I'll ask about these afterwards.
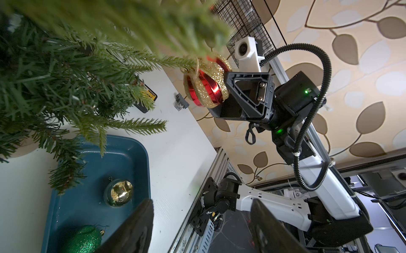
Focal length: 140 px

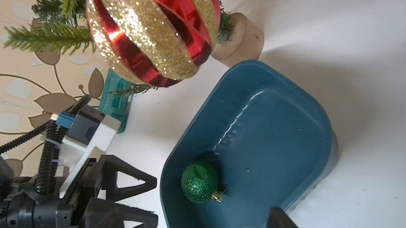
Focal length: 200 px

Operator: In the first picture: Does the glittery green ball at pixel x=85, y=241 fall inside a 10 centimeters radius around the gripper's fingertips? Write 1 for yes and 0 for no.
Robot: 0
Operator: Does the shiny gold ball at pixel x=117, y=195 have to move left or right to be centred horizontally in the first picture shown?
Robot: right
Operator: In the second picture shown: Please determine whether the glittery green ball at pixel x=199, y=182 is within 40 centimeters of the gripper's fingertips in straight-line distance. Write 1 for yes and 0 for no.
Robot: 1
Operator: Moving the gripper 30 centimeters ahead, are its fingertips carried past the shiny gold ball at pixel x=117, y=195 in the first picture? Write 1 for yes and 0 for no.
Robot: 1
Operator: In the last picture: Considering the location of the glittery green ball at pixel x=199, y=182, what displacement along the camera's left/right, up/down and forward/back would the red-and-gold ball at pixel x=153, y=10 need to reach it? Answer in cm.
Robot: right: 3.0, down: 14.6 and forward: 21.6
